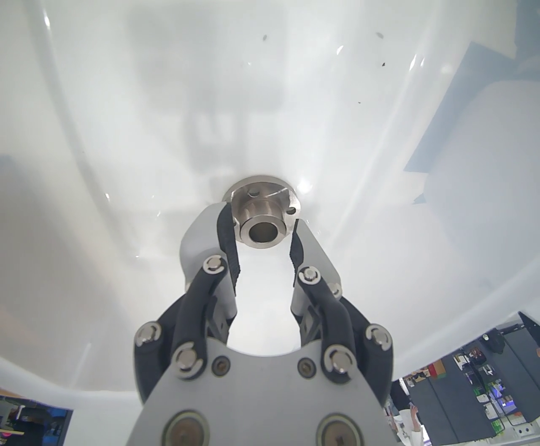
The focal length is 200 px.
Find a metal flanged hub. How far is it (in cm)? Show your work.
Pixel: (262, 208)
Opposite edges: (252, 176), (276, 244)
Span in pixels = sqrt((276 - 252)^2 + (244 - 176)^2) = 72 px
Real span: about 4.8 cm
Depth = focal length * real span / span in pixels = 200 * 4.8 / 72 = 13.3 cm
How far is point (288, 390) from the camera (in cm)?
5.3
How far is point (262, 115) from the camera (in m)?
0.10
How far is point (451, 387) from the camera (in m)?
3.70
